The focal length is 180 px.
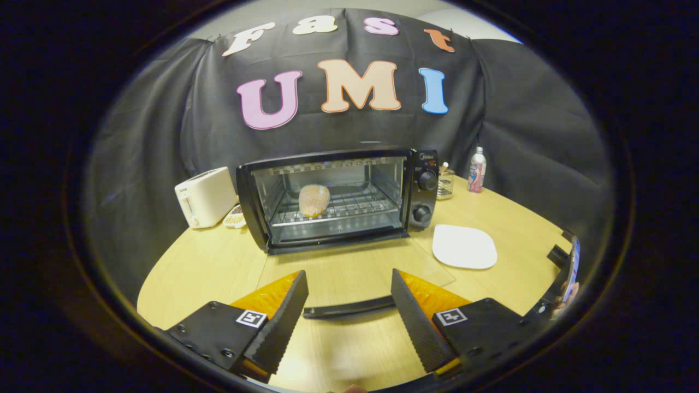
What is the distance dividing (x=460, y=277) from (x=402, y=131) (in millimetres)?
725

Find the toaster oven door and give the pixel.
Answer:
[355, 271]

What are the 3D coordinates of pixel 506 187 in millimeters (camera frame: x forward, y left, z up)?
(741, -881, 107)

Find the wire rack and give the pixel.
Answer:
(355, 207)

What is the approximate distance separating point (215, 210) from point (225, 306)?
523 millimetres

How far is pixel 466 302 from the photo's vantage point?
0.251 ft

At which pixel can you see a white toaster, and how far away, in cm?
[206,197], 39.8 cm

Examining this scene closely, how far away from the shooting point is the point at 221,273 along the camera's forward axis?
26.5cm

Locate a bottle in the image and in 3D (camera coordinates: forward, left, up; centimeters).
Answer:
(477, 170), at (53.3, -45.6, 14.2)

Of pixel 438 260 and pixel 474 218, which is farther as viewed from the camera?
pixel 474 218

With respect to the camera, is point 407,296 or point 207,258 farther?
point 207,258

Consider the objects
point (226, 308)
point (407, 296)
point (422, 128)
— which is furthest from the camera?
point (422, 128)

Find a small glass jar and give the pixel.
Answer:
[445,183]

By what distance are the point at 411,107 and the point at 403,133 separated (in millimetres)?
155

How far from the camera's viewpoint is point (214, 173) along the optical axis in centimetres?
43.4

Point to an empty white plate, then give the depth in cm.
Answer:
(464,246), 30.2 cm

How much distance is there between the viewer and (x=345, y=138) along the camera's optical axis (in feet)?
2.362

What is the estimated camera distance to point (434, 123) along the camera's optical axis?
0.736m

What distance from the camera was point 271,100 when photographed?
582 mm

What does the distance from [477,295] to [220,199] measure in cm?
70.9

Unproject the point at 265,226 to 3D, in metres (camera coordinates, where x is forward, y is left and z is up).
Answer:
(0.276, 0.149, -0.044)

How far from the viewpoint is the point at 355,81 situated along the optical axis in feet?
1.956

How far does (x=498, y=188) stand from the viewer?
31.51 inches
